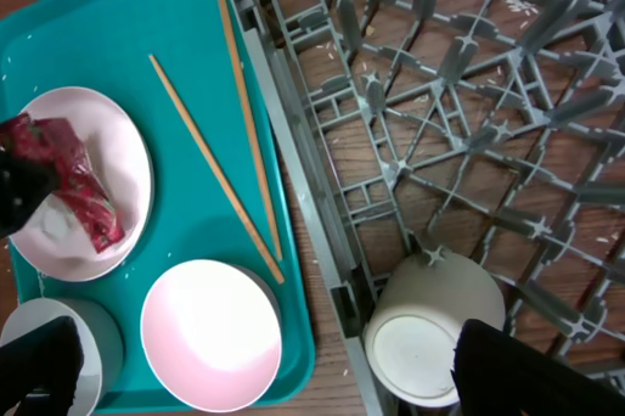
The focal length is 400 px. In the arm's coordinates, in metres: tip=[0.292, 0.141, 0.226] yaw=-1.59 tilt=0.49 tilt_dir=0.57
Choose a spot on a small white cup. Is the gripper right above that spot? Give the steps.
Small white cup: at (429, 335)
Going straight down, the gripper lands at: (335, 250)
Error right in the picture ≈ 0.050 m
Error up in the picture ≈ -0.036 m
Picture right, in the arm's axes = (cos(yaw), sin(yaw)) = (cos(-1.59), sin(-1.59)) = (-0.019, -1.000)
Picture up, in the arm's axes = (-sin(yaw), cos(yaw)) = (1.000, -0.019)
Move = error right * picture right + error up * picture up = 0.050 * (-0.019, -1.000) + (-0.036) * (1.000, -0.019) = (-0.037, -0.049) m
Target = tip + move = (0.292, 0.141) + (-0.037, -0.049) = (0.255, 0.092) m
Length of the move = sqrt((-0.037)^2 + (-0.049)^2) = 0.061 m
Lined up (within 0.02 m)? 0.061 >= 0.02, so no
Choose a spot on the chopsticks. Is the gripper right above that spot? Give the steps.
Chopsticks: at (227, 186)
Going straight down, the gripper lands at: (335, 250)
Error right in the picture ≈ -0.104 m
Error up in the picture ≈ 0.036 m
Picture right, in the arm's axes = (cos(yaw), sin(yaw)) = (cos(-1.59), sin(-1.59)) = (-0.019, -1.000)
Picture up, in the arm's axes = (-sin(yaw), cos(yaw)) = (1.000, -0.019)
Move = error right * picture right + error up * picture up = -0.104 * (-0.019, -1.000) + 0.036 * (1.000, -0.019) = (0.038, 0.103) m
Target = tip + move = (0.292, 0.141) + (0.038, 0.103) = (0.330, 0.244) m
Length of the move = sqrt(0.038^2 + 0.103^2) = 0.110 m
Lined up (within 0.02 m)? 0.110 >= 0.02, so no
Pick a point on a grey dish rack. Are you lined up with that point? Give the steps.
Grey dish rack: at (465, 123)
Going straight down, the gripper lands at: (335, 250)
Error right in the picture ≈ 0.081 m
Error up in the picture ≈ 0.083 m
Picture right, in the arm's axes = (cos(yaw), sin(yaw)) = (cos(-1.59), sin(-1.59)) = (-0.019, -1.000)
Picture up, in the arm's axes = (-sin(yaw), cos(yaw)) = (1.000, -0.019)
Move = error right * picture right + error up * picture up = 0.081 * (-0.019, -1.000) + 0.083 * (1.000, -0.019) = (0.081, -0.083) m
Target = tip + move = (0.292, 0.141) + (0.081, -0.083) = (0.373, 0.058) m
Length of the move = sqrt(0.081^2 + (-0.083)^2) = 0.116 m
Lined up (within 0.02 m)? 0.116 >= 0.02, so no
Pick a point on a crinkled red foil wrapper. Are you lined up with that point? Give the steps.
Crinkled red foil wrapper: at (63, 176)
Going straight down, the gripper lands at: (335, 250)
Error right in the picture ≈ -0.241 m
Error up in the picture ≈ 0.043 m
Picture right, in the arm's axes = (cos(yaw), sin(yaw)) = (cos(-1.59), sin(-1.59)) = (-0.019, -1.000)
Picture up, in the arm's axes = (-sin(yaw), cos(yaw)) = (1.000, -0.019)
Move = error right * picture right + error up * picture up = -0.241 * (-0.019, -1.000) + 0.043 * (1.000, -0.019) = (0.048, 0.240) m
Target = tip + move = (0.292, 0.141) + (0.048, 0.240) = (0.340, 0.381) m
Length of the move = sqrt(0.048^2 + 0.240^2) = 0.245 m
Lined up (within 0.02 m)? 0.245 >= 0.02, so no
